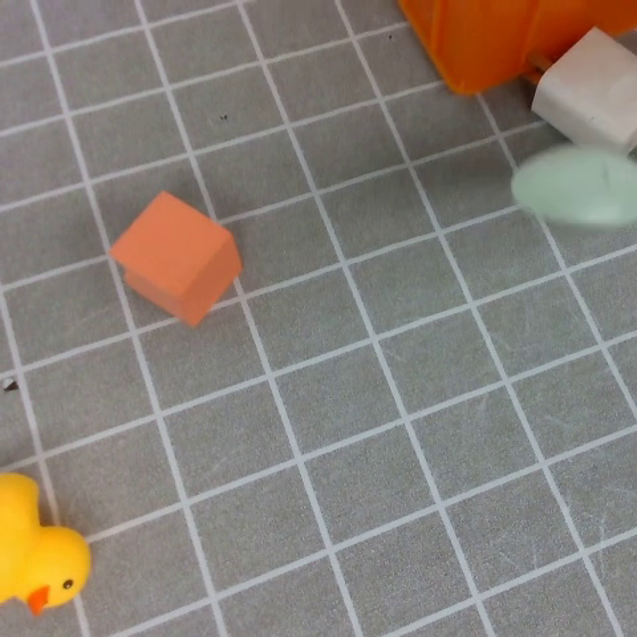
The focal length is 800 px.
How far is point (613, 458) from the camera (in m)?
0.37
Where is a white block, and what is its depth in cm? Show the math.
Position in the image: (604, 90)
Opposite edges: (572, 139), (632, 55)
Span in pixels = √((632 − 572)² + (139 − 55)²) = 103 px
True span ≈ 5.3 cm
Distance = focal length × true span / span in pixels = 800 × 5.3 / 103 = 41.2 cm
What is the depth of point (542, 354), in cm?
38.5
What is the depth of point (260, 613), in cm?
33.5
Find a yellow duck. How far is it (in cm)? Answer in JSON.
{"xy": [33, 559], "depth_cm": 29.3}
